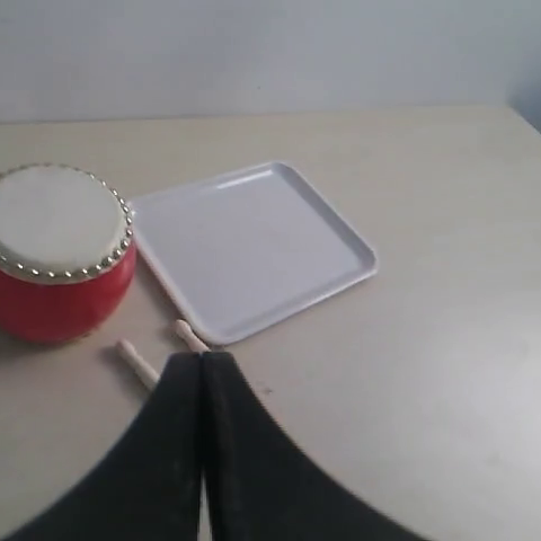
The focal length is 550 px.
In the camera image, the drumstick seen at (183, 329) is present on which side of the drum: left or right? right
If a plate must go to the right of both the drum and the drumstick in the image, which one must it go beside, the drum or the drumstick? the drumstick
